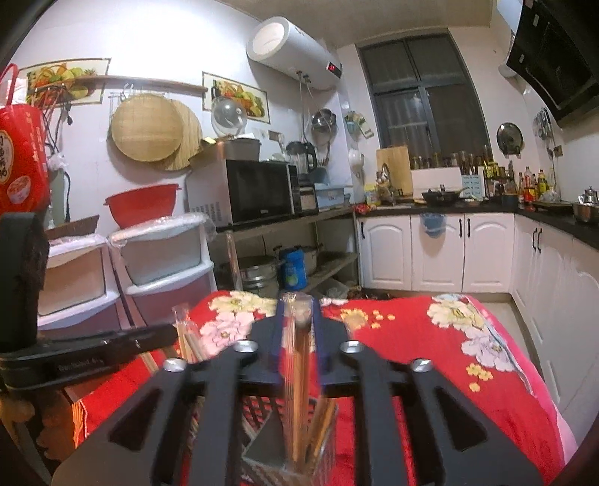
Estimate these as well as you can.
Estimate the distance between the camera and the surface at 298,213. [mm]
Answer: Approximately 1189 mm
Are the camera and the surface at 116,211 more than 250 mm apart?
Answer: Yes
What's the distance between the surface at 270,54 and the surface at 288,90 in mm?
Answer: Approximately 508 mm
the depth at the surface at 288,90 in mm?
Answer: Approximately 1662 mm
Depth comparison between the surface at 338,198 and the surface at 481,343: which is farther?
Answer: The surface at 338,198
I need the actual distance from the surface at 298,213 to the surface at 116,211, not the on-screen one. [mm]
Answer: Approximately 859 mm
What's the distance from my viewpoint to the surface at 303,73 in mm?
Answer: Approximately 1485 mm
